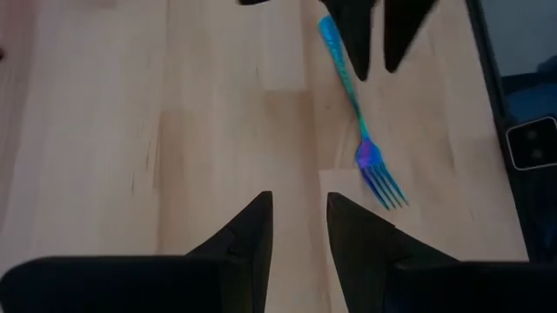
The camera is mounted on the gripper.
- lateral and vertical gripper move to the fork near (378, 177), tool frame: Right 8 centimetres, then down 5 centimetres
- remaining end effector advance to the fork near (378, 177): 14 centimetres
